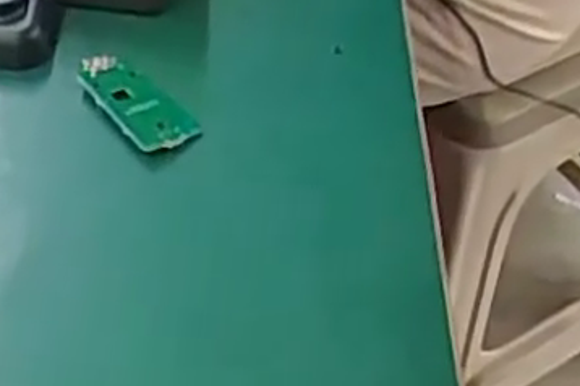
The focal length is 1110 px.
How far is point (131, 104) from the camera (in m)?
0.492
